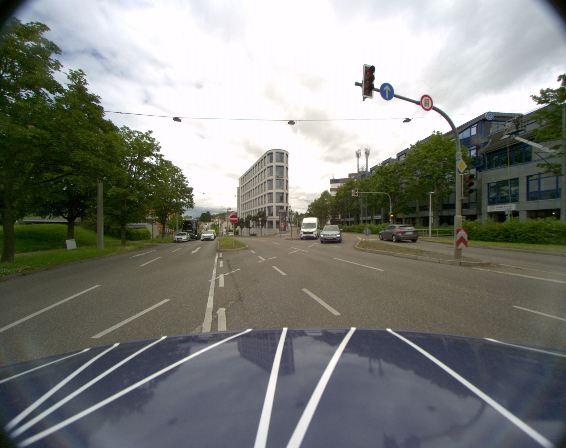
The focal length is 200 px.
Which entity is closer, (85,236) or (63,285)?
(63,285)

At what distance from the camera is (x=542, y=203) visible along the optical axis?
2013cm

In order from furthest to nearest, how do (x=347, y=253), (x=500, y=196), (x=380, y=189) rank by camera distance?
(x=380, y=189) > (x=500, y=196) > (x=347, y=253)

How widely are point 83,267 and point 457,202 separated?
144 feet

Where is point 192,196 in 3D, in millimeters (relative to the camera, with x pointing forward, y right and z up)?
(32717, -14551, 4448)

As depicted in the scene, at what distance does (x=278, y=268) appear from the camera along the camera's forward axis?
26.4ft

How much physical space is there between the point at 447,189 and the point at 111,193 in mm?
37382

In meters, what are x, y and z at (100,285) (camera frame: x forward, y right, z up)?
(6.21, -5.55, -1.88)

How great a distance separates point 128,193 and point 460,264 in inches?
817

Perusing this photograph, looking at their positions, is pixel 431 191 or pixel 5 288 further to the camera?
pixel 431 191

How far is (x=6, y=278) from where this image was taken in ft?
23.0

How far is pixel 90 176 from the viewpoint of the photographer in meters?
9.15

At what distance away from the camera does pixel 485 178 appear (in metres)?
25.5

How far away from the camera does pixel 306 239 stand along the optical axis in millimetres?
24923

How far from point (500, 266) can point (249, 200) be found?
220 feet

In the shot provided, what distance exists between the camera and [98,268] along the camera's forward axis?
9285 millimetres

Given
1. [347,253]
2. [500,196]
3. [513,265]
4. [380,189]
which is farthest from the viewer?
[380,189]

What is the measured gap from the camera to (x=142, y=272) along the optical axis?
7986mm

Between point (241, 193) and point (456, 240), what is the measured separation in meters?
77.2

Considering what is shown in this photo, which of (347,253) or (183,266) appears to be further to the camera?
(347,253)

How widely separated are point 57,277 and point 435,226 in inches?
1664

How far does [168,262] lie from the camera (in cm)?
1046

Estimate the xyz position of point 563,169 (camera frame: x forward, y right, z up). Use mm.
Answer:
(15530, 21971, 4215)
